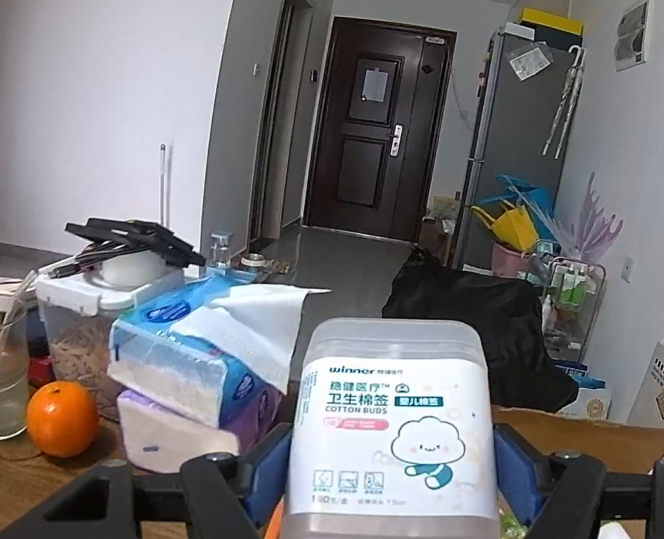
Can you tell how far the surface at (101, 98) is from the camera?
About 8.3 ft.

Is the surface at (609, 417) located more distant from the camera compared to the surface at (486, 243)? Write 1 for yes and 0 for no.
0

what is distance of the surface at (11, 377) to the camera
I'd estimate 1.1 ft.

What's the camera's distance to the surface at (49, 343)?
1.3 ft from the camera.

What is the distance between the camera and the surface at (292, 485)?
It's about 0.4 ft away.

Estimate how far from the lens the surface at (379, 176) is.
15.1 ft, roughly.

